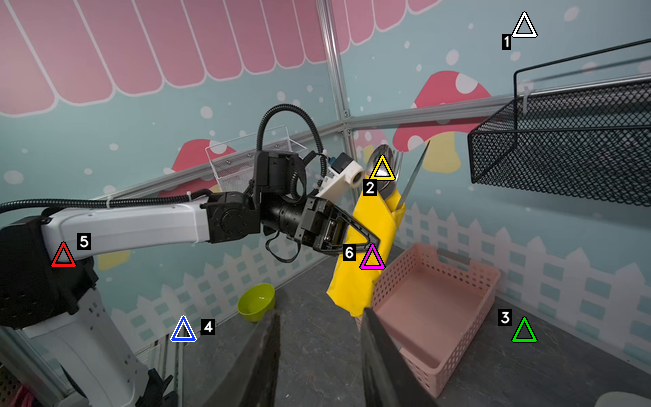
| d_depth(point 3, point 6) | 17.1 centimetres |
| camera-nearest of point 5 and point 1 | point 5 |
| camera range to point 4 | 70.1 centimetres |
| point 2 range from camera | 32.9 centimetres |
